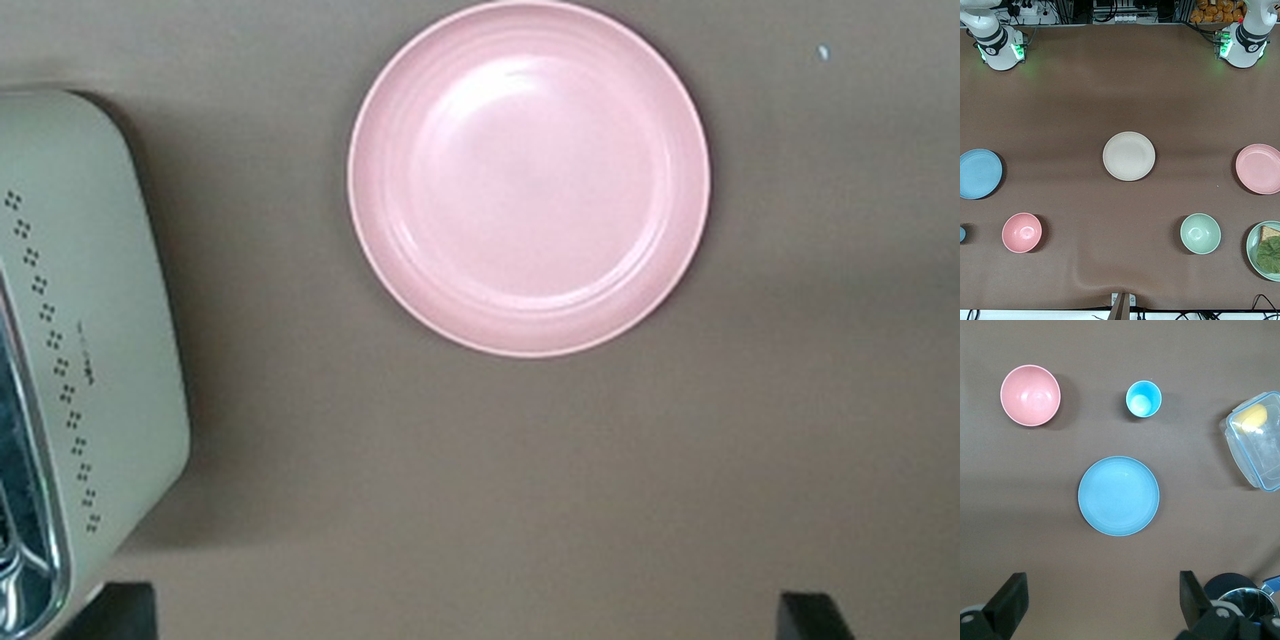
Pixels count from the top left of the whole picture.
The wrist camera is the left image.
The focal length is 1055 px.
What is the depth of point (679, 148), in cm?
58.4
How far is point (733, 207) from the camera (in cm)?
59.5
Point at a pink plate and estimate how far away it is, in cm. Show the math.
Location: (527, 177)
Edges: (348, 178), (709, 178)
Size in pixels = 709 − 348 = 361 px
Real size ≈ 20.0 cm
Distance = focal length × real size / size in pixels = 1055 × 20.0 / 361 = 58.4 cm
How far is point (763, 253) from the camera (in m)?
0.600
